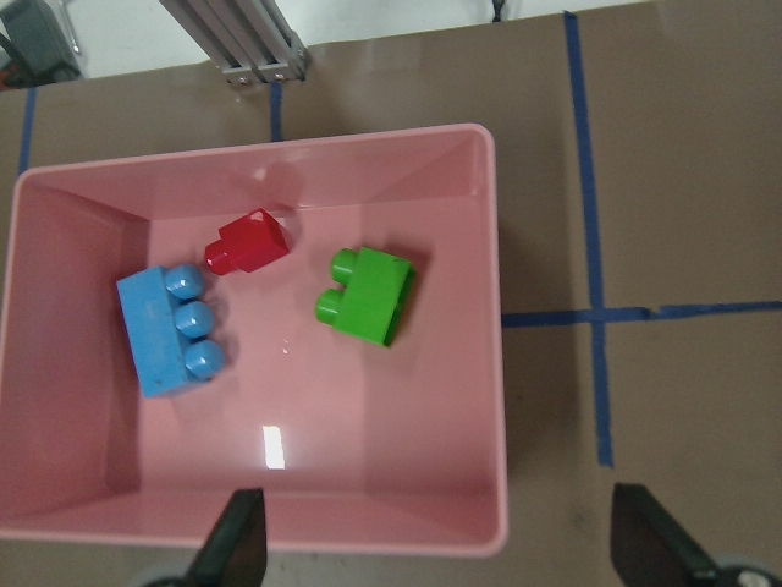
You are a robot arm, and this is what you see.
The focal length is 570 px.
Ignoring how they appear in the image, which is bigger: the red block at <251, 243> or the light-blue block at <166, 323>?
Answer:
the light-blue block
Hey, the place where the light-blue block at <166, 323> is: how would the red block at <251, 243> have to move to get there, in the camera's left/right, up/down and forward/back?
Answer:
left: 2.5 inches, down: 2.3 inches, back: 0.0 inches
